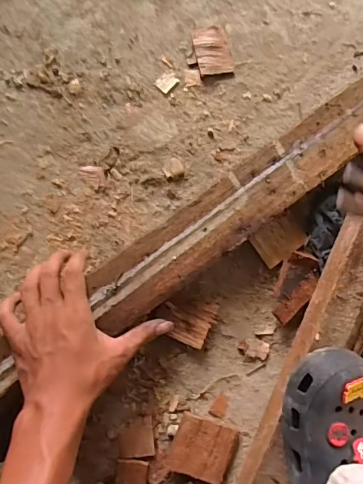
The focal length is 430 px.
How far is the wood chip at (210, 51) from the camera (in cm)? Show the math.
Edge pixels: (207, 27), (218, 75)
True size ≈ 5.7 cm
Size in the image = √((218 - 207)² + (75 - 27)²) = 49 px
Depth = focal length × true size / size in the image = 430 × 5.7 / 49 = 50.0 cm
